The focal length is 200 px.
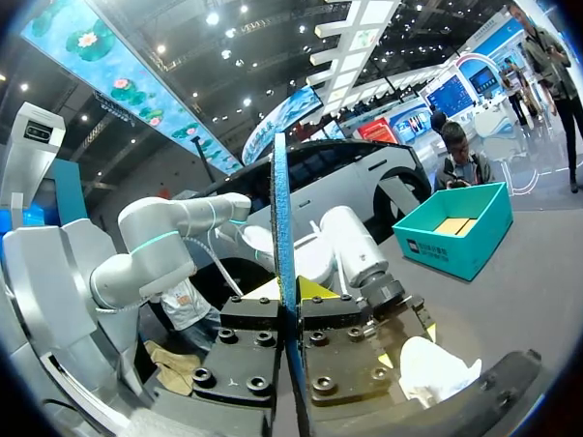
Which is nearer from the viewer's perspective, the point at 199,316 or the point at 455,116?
the point at 199,316

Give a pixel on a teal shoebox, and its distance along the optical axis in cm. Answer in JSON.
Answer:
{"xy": [450, 237], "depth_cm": 39.6}

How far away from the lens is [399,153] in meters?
2.658

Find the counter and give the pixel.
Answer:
(538, 289)

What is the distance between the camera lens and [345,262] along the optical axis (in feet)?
1.306

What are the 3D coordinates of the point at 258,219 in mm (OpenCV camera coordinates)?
(-428, 20, 2650)

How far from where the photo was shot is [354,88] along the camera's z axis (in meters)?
6.411

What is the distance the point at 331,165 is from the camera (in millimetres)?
2714

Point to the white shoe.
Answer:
(436, 367)

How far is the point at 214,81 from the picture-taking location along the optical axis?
14.880ft

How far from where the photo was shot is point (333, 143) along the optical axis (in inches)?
103.38

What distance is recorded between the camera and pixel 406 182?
268.1 cm

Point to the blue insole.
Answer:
[279,214]

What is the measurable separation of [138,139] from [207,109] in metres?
2.428

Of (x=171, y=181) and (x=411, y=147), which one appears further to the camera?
(x=171, y=181)

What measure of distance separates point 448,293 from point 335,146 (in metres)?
2.558

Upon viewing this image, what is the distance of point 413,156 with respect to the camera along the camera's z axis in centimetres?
270.1

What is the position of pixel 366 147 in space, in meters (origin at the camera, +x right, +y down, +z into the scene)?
(1.075, -0.995, 2.648)

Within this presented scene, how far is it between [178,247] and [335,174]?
2.498 metres

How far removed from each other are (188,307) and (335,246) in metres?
1.434

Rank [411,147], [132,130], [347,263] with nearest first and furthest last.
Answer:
1. [347,263]
2. [411,147]
3. [132,130]
